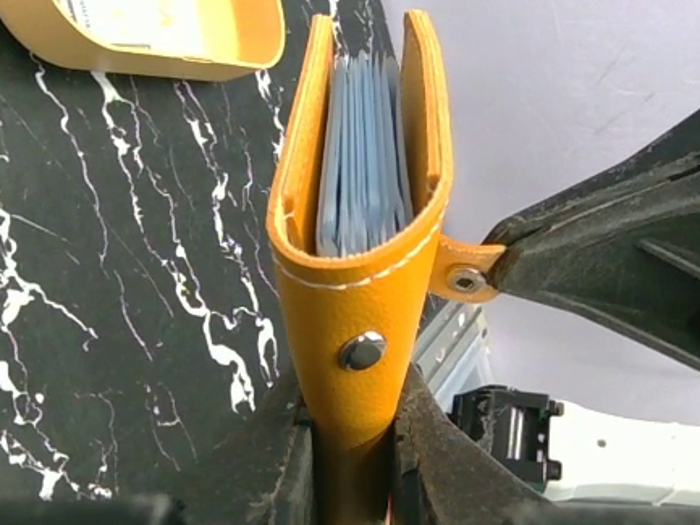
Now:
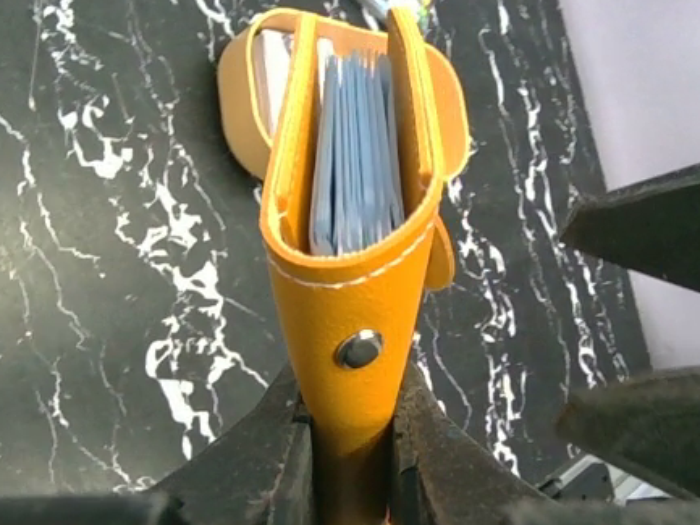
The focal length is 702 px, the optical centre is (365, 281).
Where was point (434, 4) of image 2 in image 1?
out of view
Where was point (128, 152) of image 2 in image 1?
out of view
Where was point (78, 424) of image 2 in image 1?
out of view
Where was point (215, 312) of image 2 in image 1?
[2, 233]
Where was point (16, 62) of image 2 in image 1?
out of view
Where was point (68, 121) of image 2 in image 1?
out of view
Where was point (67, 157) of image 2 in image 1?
out of view
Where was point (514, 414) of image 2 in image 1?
hidden
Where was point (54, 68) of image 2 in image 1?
out of view
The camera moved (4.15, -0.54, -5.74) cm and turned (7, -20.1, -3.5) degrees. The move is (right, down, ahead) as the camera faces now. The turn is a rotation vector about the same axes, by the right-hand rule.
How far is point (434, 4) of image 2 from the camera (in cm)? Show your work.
Same point in image 1: out of view, so can't triangulate
Depth by eye: about 58.7 cm
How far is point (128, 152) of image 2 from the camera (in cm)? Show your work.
Same point in image 1: out of view, so can't triangulate
Depth by eye: about 38.7 cm
